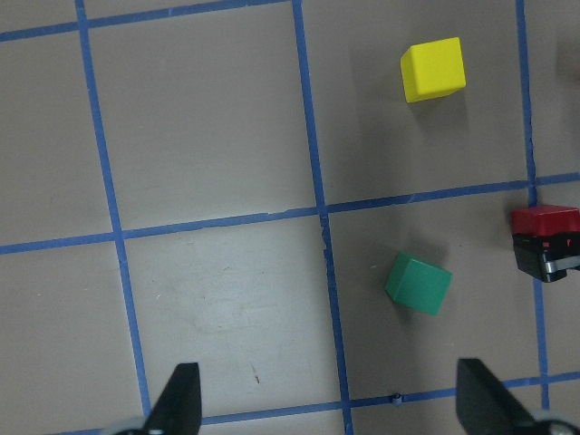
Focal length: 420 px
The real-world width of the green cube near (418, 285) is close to 0.061 metres.
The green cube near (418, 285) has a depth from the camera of 0.451 metres.
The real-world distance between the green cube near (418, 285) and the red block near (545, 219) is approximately 0.145 metres.
